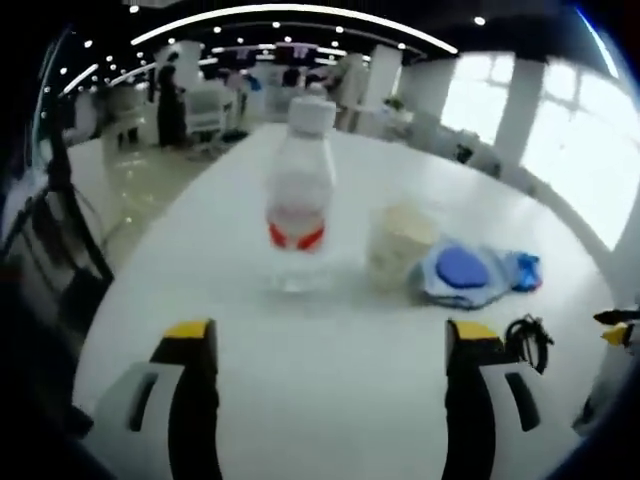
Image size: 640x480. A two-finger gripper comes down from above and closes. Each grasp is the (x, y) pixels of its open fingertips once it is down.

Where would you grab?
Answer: [[364, 224], [435, 260]]

